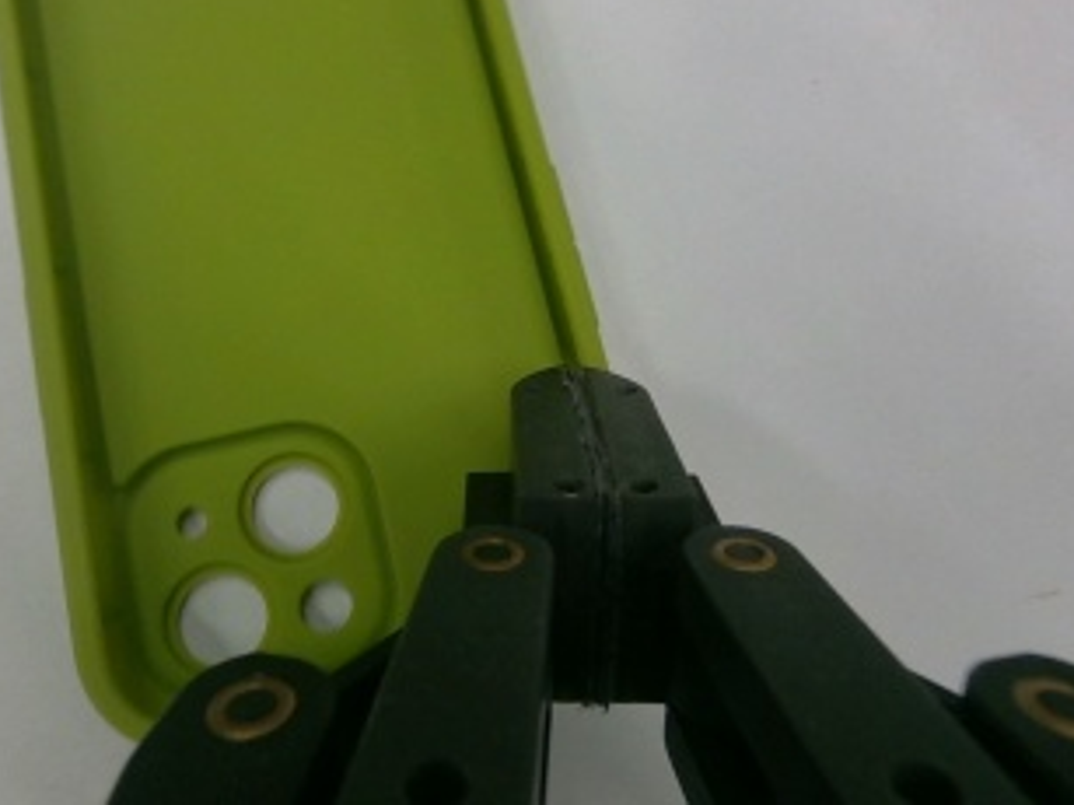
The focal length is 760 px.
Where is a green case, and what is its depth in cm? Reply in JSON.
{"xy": [306, 285], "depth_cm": 10.1}
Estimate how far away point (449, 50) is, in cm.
11.7
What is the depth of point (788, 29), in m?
0.139
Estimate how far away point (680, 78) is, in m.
0.134
